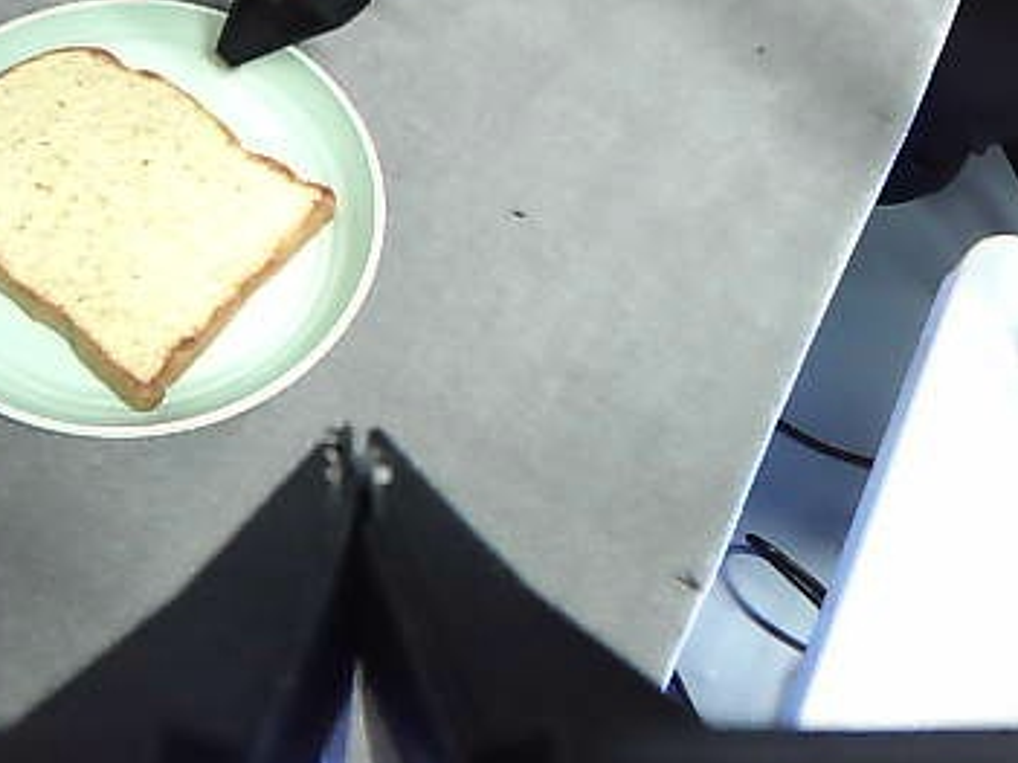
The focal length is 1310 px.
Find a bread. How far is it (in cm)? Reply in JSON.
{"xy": [91, 190], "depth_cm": 52.6}
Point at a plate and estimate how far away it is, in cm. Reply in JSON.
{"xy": [279, 102], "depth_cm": 56.9}
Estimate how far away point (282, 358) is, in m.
0.496
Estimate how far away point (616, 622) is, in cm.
47.0
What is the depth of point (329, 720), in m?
0.107
